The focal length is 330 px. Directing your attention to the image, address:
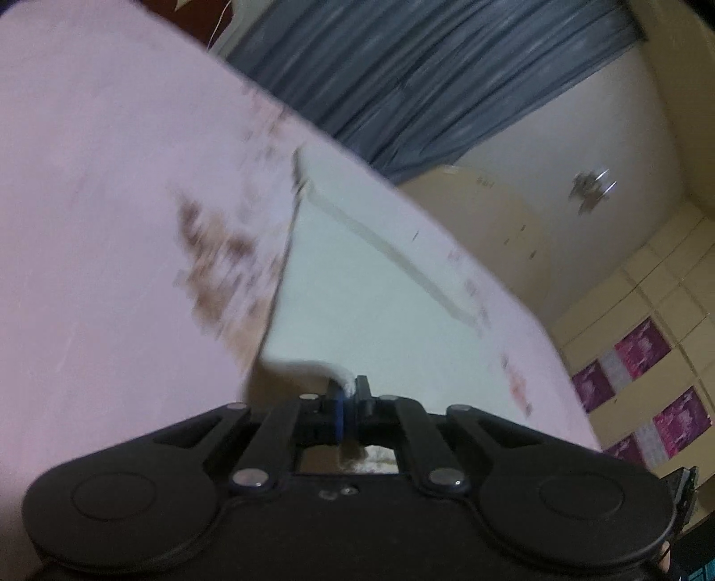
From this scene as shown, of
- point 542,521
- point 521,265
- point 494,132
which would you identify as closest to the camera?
point 542,521

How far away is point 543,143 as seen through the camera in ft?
5.327

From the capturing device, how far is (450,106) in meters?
1.489

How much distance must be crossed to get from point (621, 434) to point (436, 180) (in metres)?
2.277

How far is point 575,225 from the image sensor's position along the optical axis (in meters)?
1.996

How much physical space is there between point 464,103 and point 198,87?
1.591 meters

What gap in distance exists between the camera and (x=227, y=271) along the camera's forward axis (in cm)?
20.0

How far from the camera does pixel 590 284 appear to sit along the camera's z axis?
7.688ft

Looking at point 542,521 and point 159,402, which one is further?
point 159,402

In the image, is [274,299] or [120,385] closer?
[120,385]

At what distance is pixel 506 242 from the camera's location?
2060 millimetres

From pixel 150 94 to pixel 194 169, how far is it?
13.9 cm

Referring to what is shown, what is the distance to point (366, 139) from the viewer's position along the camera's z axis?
1.591 meters

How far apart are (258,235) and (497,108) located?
1.829 meters

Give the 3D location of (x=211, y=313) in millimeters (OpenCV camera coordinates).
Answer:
(-76, 6, 172)

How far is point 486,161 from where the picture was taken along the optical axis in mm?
1708

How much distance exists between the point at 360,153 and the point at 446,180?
0.518m

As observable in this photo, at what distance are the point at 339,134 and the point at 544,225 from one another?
59.26 inches

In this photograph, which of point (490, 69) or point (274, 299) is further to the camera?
point (490, 69)

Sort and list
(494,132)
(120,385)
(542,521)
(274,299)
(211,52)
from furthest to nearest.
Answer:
(494,132)
(211,52)
(274,299)
(120,385)
(542,521)

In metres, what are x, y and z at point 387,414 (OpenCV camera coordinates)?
(0.012, 0.037, 0.106)

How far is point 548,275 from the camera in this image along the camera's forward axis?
2.258 metres

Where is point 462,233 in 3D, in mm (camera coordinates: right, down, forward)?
(707, -444, 1995)
